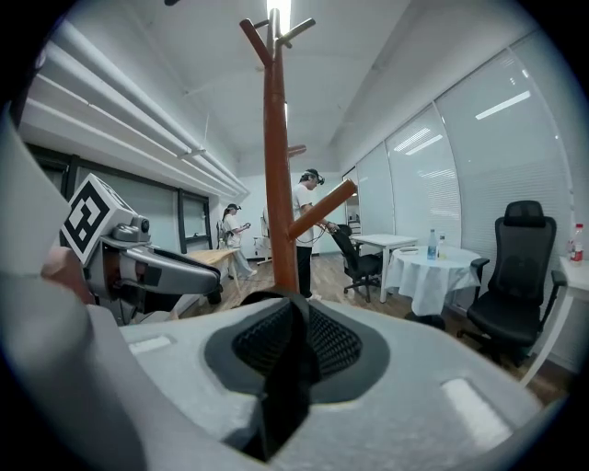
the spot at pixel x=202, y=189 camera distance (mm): 2309
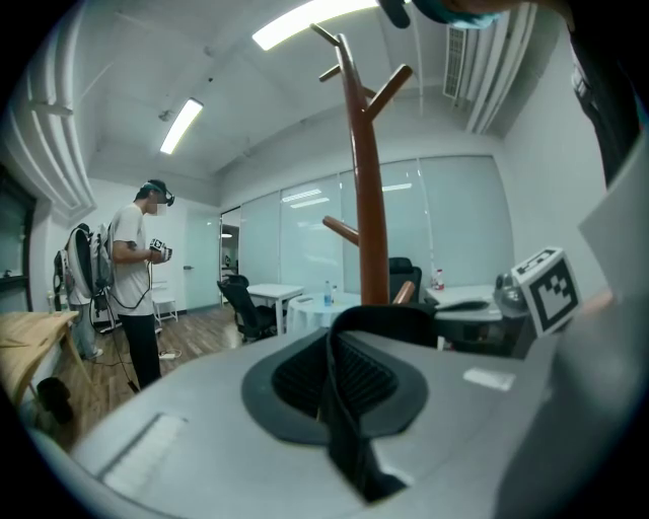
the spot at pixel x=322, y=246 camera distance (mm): 2175
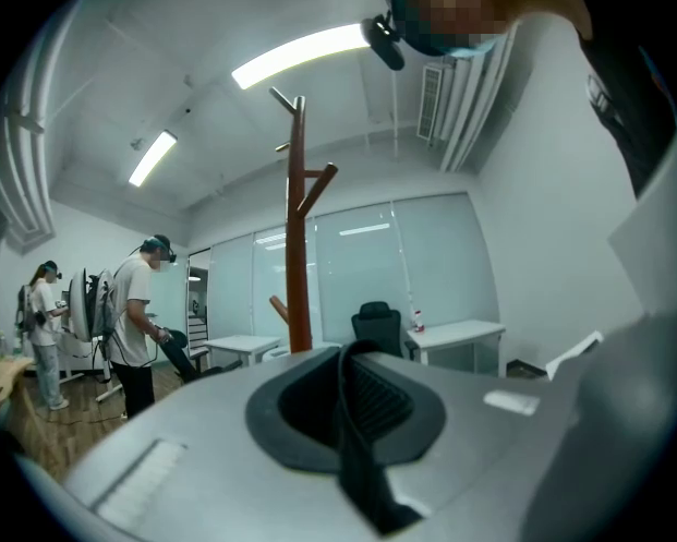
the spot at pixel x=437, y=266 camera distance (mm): 1870
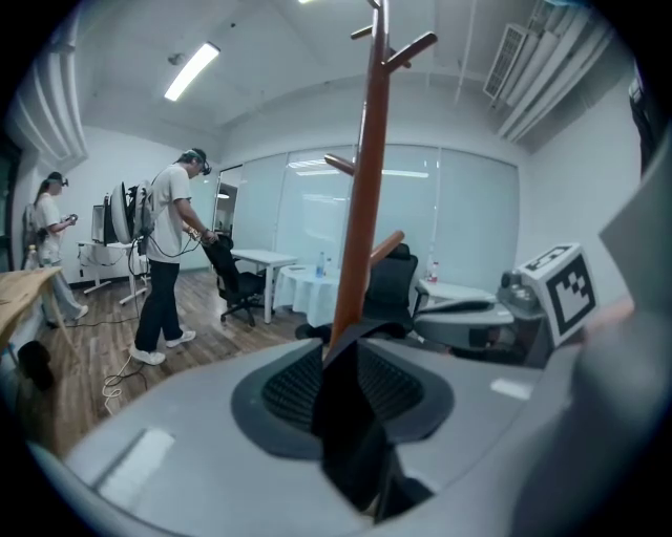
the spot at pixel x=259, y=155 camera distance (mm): 2422
